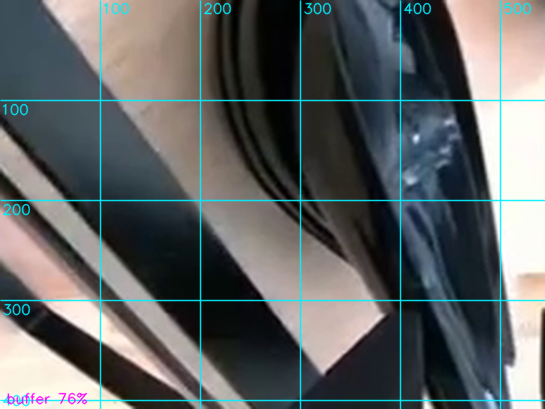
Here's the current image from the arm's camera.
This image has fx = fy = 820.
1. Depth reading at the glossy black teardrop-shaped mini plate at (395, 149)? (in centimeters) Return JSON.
{"answer_cm": 11.9}
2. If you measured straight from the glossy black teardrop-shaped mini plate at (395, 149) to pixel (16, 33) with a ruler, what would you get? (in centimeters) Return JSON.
{"answer_cm": 5.6}
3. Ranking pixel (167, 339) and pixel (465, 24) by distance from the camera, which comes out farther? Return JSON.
{"answer": "pixel (465, 24)"}
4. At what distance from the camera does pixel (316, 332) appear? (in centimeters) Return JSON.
{"answer_cm": 17.0}
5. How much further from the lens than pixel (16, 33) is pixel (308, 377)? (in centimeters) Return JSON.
{"answer_cm": 3.7}
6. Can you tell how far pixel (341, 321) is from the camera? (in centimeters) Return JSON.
{"answer_cm": 17.3}
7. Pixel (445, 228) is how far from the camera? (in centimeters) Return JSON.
{"answer_cm": 12.3}
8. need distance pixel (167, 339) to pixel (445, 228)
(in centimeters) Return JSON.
{"answer_cm": 4.4}
